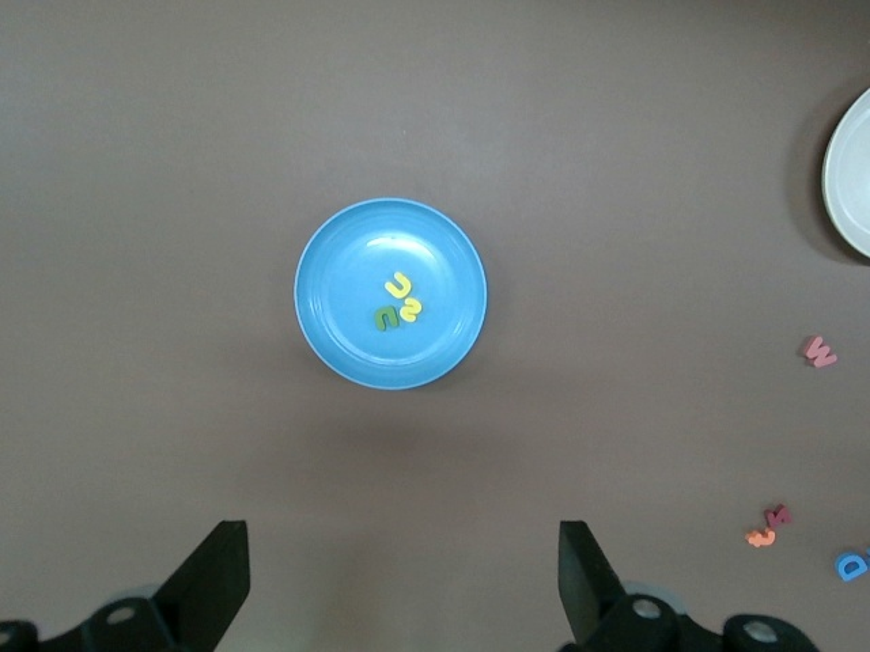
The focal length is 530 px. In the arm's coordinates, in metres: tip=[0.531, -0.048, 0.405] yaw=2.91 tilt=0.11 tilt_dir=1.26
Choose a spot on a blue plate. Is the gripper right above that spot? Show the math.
Blue plate: pixel (442, 245)
Spot straight below the gripper: (432, 315)
Gap right in the picture ≈ 0.011 m
Gap up in the picture ≈ 0.075 m
Picture right, in the arm's axes = (cos(yaw), sin(yaw)) = (cos(2.91), sin(2.91)) = (-0.973, 0.230)
Picture up, in the arm's axes = (-sin(yaw), cos(yaw)) = (-0.230, -0.973)
Move = gap right × picture right + gap up × picture up = 0.011 × (-0.973, 0.230) + 0.075 × (-0.230, -0.973) = (-0.028, -0.070) m
New position = tip + move = (0.531, -0.048) + (-0.028, -0.070) = (0.503, -0.118) m
Length of the move = √((-0.028)² + (-0.070)²) = 0.075 m
Lined up (within 0.02 m)? 0.075 ≥ 0.02, so no
